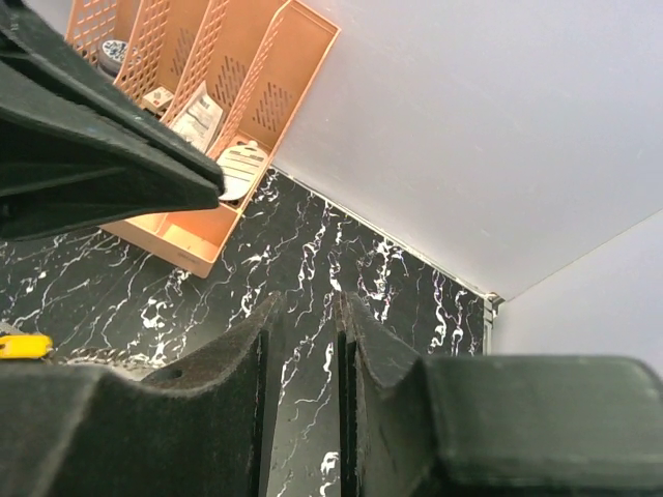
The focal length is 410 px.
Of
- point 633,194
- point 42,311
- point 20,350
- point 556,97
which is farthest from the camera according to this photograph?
point 633,194

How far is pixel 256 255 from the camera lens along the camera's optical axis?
640 millimetres

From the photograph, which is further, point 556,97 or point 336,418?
point 556,97

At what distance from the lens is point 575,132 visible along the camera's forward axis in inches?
24.51

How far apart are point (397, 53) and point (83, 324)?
572 mm

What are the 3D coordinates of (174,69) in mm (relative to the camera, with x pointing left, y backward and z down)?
(271, -693, -313)

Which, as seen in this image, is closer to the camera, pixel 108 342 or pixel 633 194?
pixel 108 342

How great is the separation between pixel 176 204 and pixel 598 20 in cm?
62.1

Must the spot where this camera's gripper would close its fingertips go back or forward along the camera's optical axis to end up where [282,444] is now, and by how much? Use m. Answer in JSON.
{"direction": "forward", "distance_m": 0.348}

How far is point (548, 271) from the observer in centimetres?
80.5

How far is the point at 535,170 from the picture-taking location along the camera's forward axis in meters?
0.68

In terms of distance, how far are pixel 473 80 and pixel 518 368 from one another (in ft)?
2.22

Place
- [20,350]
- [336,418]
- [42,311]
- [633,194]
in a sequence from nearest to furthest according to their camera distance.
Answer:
[20,350] → [42,311] → [336,418] → [633,194]

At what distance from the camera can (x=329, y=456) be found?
0.52m

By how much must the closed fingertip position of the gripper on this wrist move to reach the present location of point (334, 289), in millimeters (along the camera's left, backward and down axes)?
(-11, -528, 45)

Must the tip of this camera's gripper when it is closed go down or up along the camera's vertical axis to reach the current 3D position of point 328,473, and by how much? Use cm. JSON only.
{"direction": "down", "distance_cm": 25.9}

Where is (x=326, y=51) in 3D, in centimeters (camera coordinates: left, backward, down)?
(0.8, -58.4, -29.0)

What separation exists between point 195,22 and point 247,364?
27.48 inches

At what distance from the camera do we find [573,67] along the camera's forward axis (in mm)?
569

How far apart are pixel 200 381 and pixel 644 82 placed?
70.8 centimetres

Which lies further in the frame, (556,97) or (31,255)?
(556,97)

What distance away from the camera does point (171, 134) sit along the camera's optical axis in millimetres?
149

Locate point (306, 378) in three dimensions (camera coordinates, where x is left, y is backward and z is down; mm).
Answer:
(36, -562, 174)

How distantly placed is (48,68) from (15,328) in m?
0.43

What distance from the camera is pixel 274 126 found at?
74.0 cm

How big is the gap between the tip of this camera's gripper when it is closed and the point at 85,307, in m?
0.44

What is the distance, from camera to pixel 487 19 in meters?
0.56
